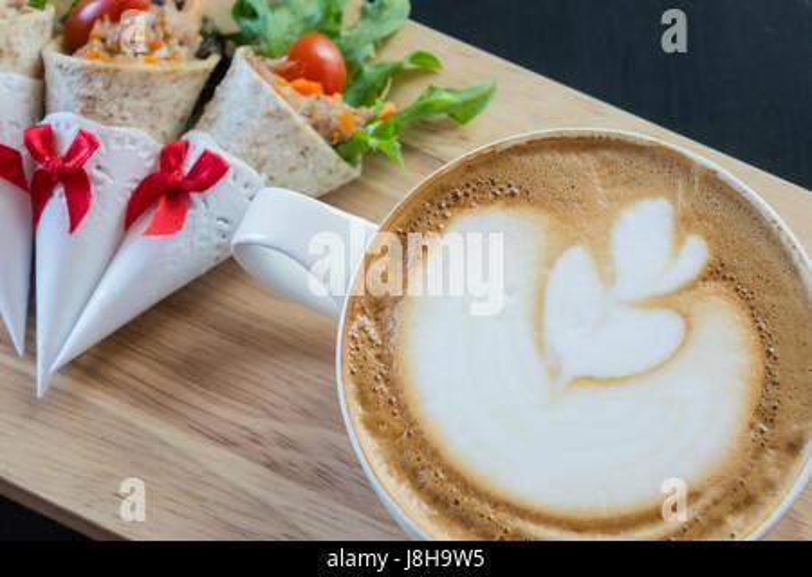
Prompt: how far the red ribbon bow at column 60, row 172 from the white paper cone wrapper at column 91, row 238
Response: 18 millimeters

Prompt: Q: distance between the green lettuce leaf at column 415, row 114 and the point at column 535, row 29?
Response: 90 millimeters

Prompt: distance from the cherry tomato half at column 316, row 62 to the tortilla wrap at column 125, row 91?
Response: 50 millimeters

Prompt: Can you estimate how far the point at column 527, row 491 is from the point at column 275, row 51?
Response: 144 millimeters

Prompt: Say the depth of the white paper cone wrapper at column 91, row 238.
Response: 332 millimeters

